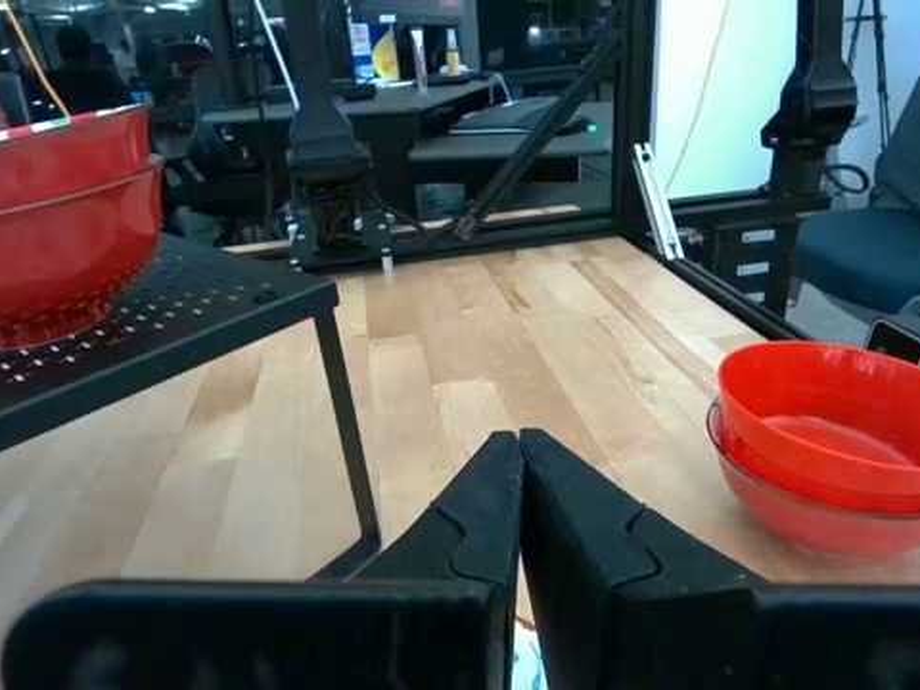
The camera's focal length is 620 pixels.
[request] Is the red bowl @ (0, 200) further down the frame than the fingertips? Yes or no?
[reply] no
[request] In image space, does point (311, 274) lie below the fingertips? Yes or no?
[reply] no
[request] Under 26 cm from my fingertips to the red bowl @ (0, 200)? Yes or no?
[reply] yes
